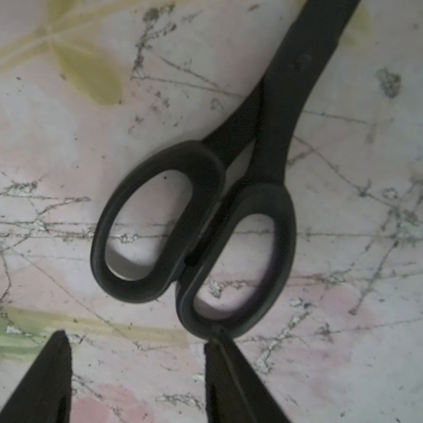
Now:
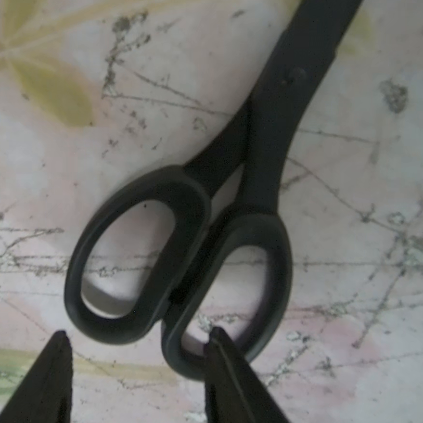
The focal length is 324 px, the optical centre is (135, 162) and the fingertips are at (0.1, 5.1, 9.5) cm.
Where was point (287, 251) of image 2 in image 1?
[292, 222]
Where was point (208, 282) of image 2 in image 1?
[219, 246]
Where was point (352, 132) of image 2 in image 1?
[351, 114]
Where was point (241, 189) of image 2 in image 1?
[252, 163]
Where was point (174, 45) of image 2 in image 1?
[197, 34]
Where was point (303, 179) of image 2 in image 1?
[308, 156]
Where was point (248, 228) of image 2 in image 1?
[257, 199]
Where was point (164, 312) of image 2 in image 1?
[179, 275]
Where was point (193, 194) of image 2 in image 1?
[209, 165]
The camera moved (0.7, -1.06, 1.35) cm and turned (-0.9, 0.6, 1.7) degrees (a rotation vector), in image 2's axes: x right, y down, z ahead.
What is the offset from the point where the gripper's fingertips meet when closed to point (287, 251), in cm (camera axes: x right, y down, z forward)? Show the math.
In image 1: (292, 222)
Lens distortion: small
Corrected for the turn = (292, 222) rotated by (0.9, -0.6, -1.7) degrees = (289, 212)
Disparity in y = 212 − 251 = -39 px
Pixels from centre = 212 − 162 = 50 px
Depth = (focal length × move down − pixels from centre × move ahead) / disparity = (324 × (-1.06) − 50 × 1.35) / (-39) = (-343.44 − 67.5) / (-39) = -410.94 / (-39) = 10.5 cm
Right of the camera ≈ 5.0 cm
Down from the camera ≈ 2.7 cm
From the fingertips = (right, down, depth) − fingertips = (5.0, 2.7, 10.5) − (0.1, 5.1, 9.5) = (4.9, -2.4, 1.0) cm
Is that point where the fingertips would close? no
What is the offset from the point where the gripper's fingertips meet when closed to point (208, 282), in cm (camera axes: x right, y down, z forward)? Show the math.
In image 1: (219, 246)
Lens distortion: small
Corrected for the turn = (219, 246) rotated by (0.9, -0.6, -1.7) degrees = (217, 238)
Disparity in y = 238 − 282 = -44 px
Pixels from centre = 238 − 162 = 76 px
Depth = (focal length × move down − pixels from centre × move ahead) / disparity = (324 × (-1.06) − 76 × 1.35) / (-44) = (-343.44 − 102.6) / (-44) = -446.04 / (-44) = 10.1 cm
Right of the camera ≈ 2.3 cm
Down from the camera ≈ 3.5 cm
From the fingertips = (right, down, depth) − fingertips = (2.3, 3.5, 10.1) − (0.1, 5.1, 9.5) = (2.2, -1.6, 0.6) cm
Is that point where the fingertips would close? maybe
